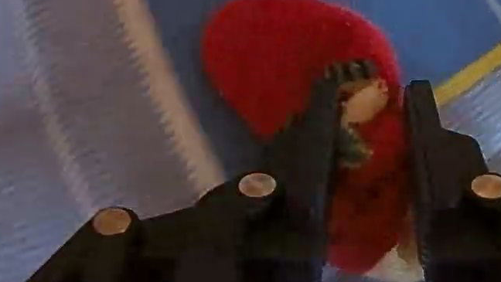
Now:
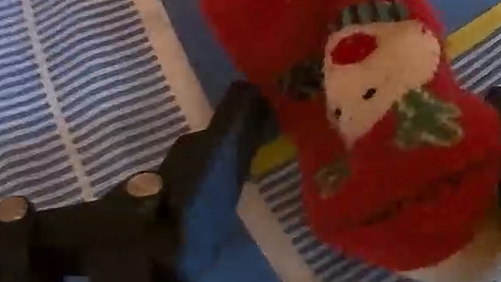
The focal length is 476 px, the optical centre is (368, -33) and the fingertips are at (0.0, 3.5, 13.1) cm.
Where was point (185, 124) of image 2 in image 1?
[188, 164]
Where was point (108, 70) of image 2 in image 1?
[110, 110]
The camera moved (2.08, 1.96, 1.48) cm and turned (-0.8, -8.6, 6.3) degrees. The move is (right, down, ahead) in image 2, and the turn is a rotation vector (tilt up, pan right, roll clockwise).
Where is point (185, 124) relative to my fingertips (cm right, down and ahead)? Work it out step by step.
Match in image 1: (188, 164)
Lens distortion: significant, but it mostly cancels in the depth
Without the rotation = (188, 164) rotated by (0.8, 8.6, -6.3) degrees = (287, 162)
Shift in x = 287 - 185 = 102 px
Pixels from centre = 287 - 368 = -81 px
Depth = (focal length * move right - pixels from centre * move ahead) / shift = (476 * 2.08 - (-81) * 1.48) / 102 = (990.08 - (-119.88)) / 102 = 1109.96 / 102 = 10.9 cm
Right of the camera ≈ -4.6 cm
Down from the camera ≈ 4.0 cm
From the fingertips = (right, down, depth) - fingertips = (-4.6, 4.0, 10.9) - (0.0, 3.5, 13.1) = (-4.6, 0.5, -2.2) cm
Is that point where the fingertips would close? maybe
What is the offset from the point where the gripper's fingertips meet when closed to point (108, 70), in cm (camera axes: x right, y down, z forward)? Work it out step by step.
Match in image 1: (110, 110)
Lens distortion: significant, but it mostly cancels in the depth
Without the rotation = (110, 110) rotated by (0.8, 8.6, -6.3) degrees = (212, 116)
Shift in x = 212 - 108 = 104 px
Pixels from centre = 212 - 368 = -156 px
Depth = (focal length * move right - pixels from centre * move ahead) / shift = (476 * 2.08 - (-156) * 1.48) / 104 = (990.08 - (-230.88)) / 104 = 1220.96 / 104 = 11.7 cm
Right of the camera ≈ -7.3 cm
Down from the camera ≈ 2.9 cm
From the fingertips = (right, down, depth) - fingertips = (-7.3, 2.9, 11.7) - (0.0, 3.5, 13.1) = (-7.3, -0.6, -1.4) cm
Is that point where the fingertips would close? no
